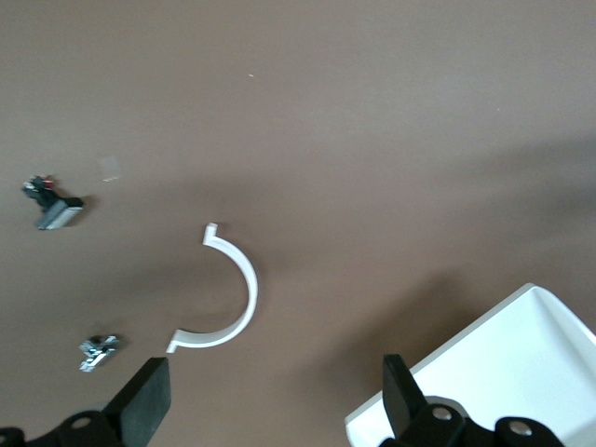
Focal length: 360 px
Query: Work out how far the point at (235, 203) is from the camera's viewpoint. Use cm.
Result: 48.1 centimetres
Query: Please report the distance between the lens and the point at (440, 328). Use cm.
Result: 54.1 centimetres
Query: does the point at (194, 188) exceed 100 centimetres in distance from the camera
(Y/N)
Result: N
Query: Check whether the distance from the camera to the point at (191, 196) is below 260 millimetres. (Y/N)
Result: N
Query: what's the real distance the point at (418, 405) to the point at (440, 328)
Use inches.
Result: 18.5 inches
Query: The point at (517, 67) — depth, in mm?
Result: 462 millimetres
